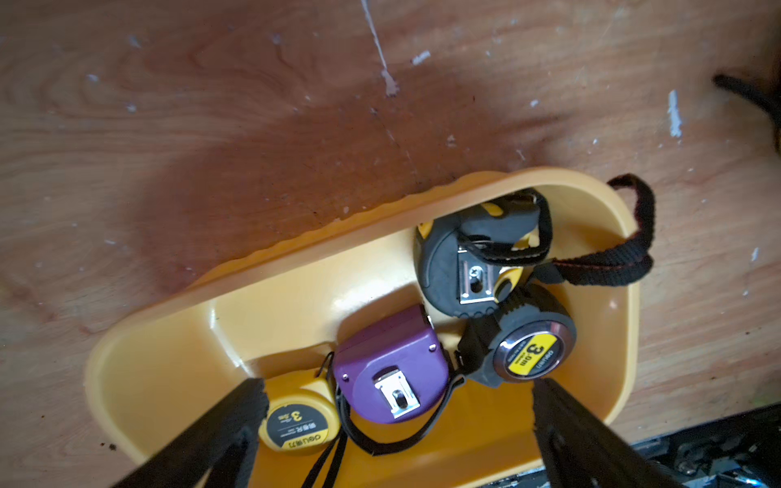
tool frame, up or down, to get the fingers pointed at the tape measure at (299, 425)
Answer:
down
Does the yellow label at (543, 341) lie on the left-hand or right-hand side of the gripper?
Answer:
right
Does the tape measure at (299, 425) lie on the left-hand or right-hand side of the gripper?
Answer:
left
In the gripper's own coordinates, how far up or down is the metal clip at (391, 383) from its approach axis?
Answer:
down by 2.6 in
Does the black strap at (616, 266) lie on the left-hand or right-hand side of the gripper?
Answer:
right
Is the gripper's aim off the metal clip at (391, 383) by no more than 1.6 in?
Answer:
no
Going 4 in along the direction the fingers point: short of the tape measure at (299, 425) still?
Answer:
no
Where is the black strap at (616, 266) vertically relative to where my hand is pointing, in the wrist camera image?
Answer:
up by 1.0 in
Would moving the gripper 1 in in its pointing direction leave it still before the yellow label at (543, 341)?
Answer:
yes
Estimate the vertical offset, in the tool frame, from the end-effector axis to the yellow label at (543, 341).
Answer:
down by 1.4 in
